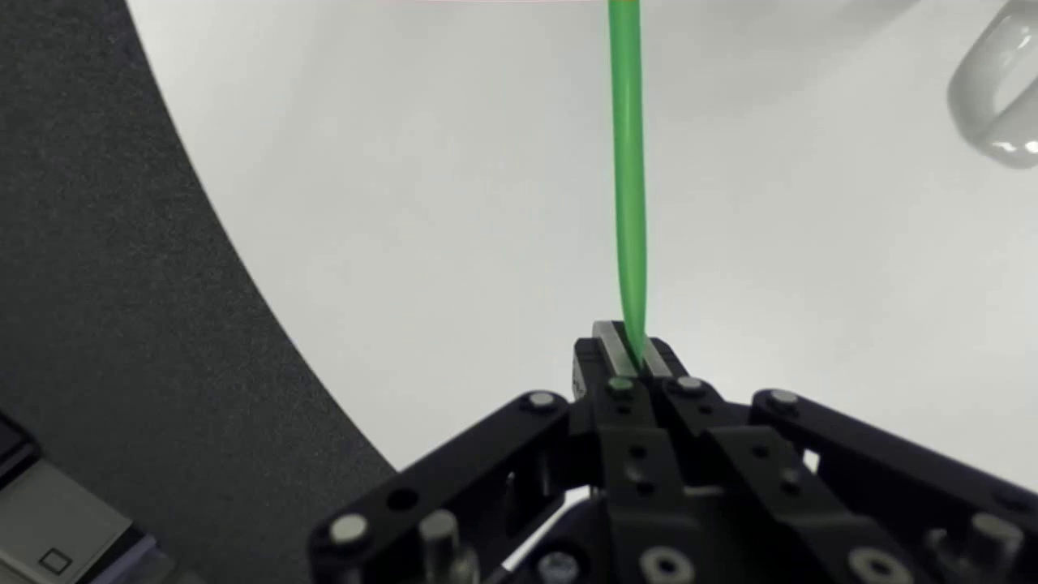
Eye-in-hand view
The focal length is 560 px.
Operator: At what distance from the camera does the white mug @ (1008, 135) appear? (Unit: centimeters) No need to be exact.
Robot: It's about 16 cm away.
